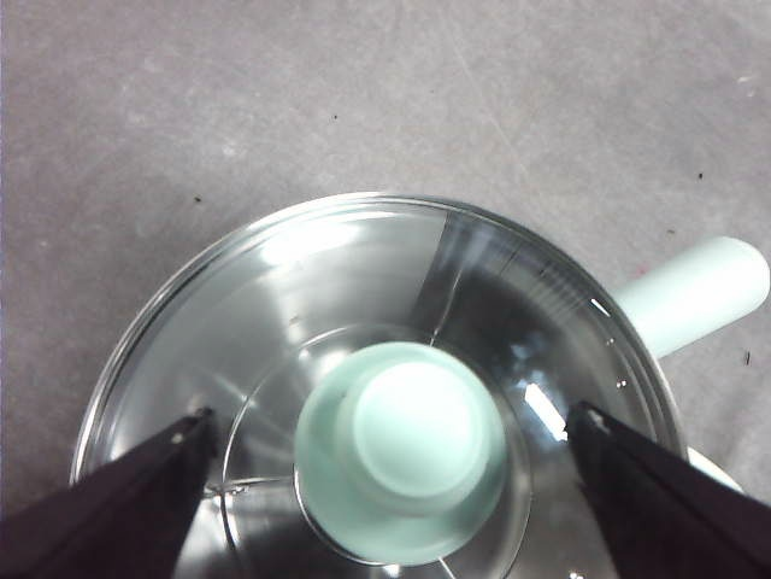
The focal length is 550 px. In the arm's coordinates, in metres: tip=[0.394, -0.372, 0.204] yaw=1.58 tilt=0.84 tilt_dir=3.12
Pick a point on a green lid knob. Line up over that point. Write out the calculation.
Green lid knob: at (399, 445)
Spot straight below the gripper: (398, 421)
Error right in the image ≈ -0.001 m
Error up in the image ≈ -0.009 m
Image right, in the arm's axes = (cos(yaw), sin(yaw)) = (cos(1.58), sin(1.58)) = (-0.009, 1.000)
Image up, in the arm's axes = (-sin(yaw), cos(yaw)) = (-1.000, -0.009)
Move = error right × image right + error up × image up = -0.001 × (-0.009, 1.000) + (-0.009) × (-1.000, -0.009) = (0.009, -0.001) m
Goal = tip + move = (0.394, -0.372) + (0.009, -0.001) = (0.403, -0.373) m
Length of the move = √(0.009² + (-0.001)²) = 0.009 m
Lined up already (within 0.02 m)? 0.009 < 0.02, so yes
